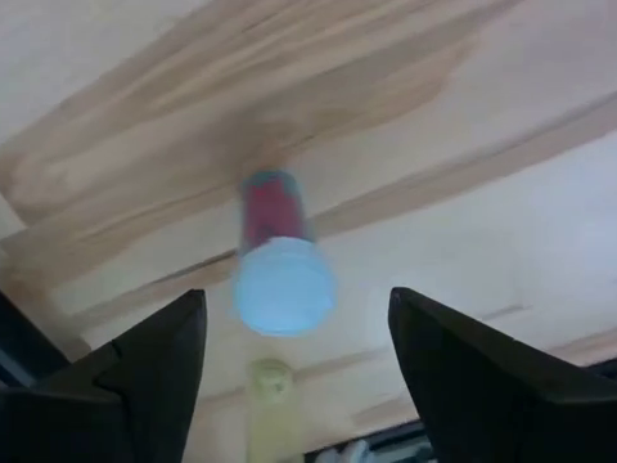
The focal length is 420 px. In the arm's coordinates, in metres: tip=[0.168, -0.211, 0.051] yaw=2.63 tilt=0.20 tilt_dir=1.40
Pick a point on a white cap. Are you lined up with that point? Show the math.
White cap: pixel (284, 288)
Spot straight below the gripper: (297, 305)
Gap right in the image ~ -0.003 m
Gap up in the image ~ 0.004 m
Image right, in the arm's axes = (cos(yaw), sin(yaw)) = (cos(2.63), sin(2.63)) = (-0.872, 0.490)
Image up, in the arm's axes = (-sin(yaw), cos(yaw)) = (-0.490, -0.872)
Move = gap right * image right + gap up * image up = -0.003 * (-0.872, 0.490) + 0.004 * (-0.490, -0.872) = (0.001, -0.005) m
Goal = tip + move = (0.168, -0.211) + (0.001, -0.005) = (0.169, -0.216) m
Length of the move = sqrt(0.001**2 + (-0.005)**2) = 0.005 m
Lined up (within 0.02 m)? 0.005 < 0.02, so yes
